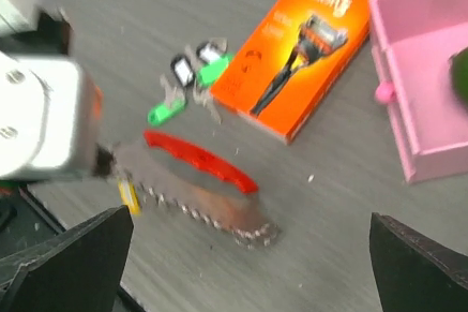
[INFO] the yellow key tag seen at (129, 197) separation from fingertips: 0.285m.
